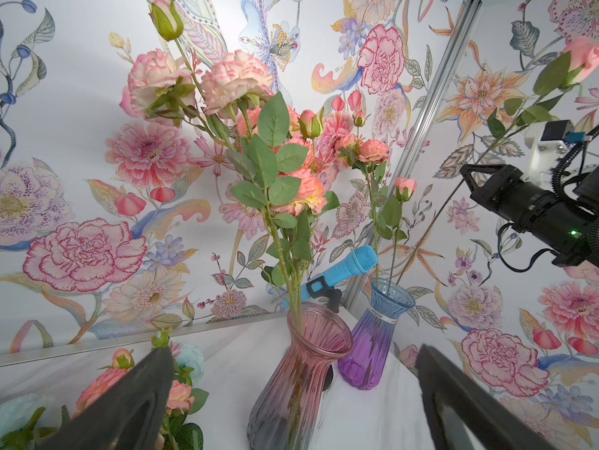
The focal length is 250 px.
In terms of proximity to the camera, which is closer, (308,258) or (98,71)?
(308,258)

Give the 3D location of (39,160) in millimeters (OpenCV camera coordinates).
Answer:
(-359, -83, 340)

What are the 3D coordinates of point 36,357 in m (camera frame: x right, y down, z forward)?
(-0.429, 0.203, 0.408)

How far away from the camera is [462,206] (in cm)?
70.5

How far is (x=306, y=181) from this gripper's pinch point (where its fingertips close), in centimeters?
21.9

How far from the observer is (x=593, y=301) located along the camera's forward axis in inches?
20.30

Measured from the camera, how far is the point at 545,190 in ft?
1.21

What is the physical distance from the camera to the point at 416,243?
79.2 centimetres

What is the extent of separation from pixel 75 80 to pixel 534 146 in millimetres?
661

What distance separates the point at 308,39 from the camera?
494 mm

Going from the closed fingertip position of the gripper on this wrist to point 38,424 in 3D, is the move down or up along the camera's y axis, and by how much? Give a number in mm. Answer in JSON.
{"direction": "down", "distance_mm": 171}

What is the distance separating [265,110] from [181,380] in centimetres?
35.9

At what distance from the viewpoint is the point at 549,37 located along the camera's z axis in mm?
594

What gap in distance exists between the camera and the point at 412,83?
2.358 feet

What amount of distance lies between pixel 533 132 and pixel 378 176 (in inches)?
10.67

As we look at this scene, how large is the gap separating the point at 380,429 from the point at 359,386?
0.08 metres

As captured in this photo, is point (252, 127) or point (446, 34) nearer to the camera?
point (252, 127)

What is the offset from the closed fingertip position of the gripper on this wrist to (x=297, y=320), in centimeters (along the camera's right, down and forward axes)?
(-0.2, 7.4, 25.4)

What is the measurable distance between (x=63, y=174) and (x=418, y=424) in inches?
30.83

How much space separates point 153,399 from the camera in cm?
8.4

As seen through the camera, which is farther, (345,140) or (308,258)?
(345,140)

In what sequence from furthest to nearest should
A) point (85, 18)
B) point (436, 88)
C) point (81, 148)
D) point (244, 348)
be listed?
point (436, 88), point (244, 348), point (81, 148), point (85, 18)

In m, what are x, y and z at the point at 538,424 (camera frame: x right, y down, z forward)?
(0.517, 0.402, 0.560)

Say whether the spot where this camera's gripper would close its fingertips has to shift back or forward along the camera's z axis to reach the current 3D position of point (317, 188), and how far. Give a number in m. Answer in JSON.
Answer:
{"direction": "forward", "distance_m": 0.217}

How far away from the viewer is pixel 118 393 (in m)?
0.07

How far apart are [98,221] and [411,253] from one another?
2.603 feet

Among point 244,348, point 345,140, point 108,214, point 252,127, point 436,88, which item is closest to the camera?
point 252,127
